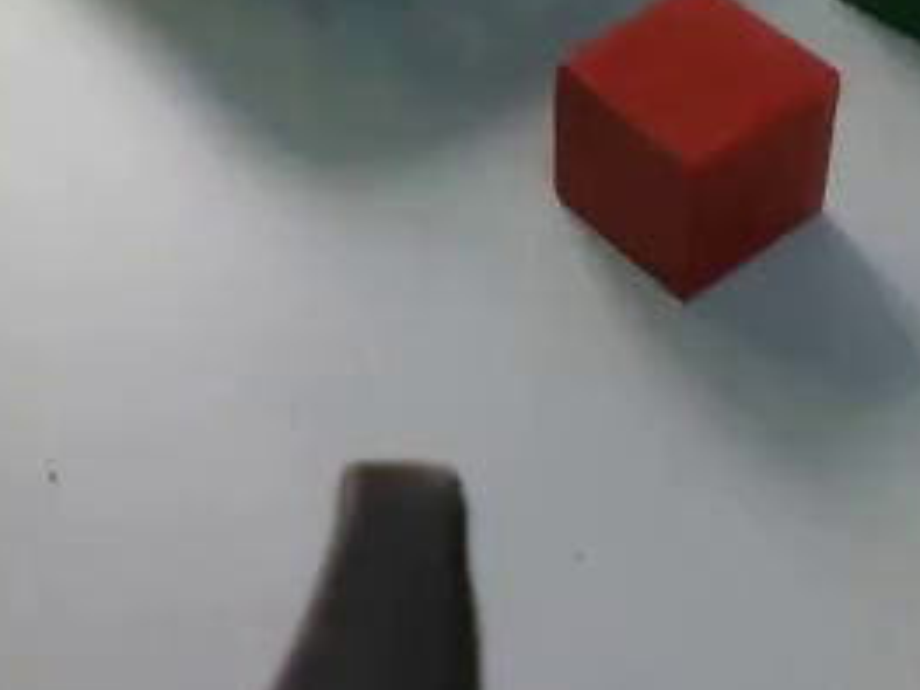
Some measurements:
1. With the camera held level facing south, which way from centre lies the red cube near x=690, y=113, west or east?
west
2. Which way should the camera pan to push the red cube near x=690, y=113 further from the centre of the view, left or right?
left
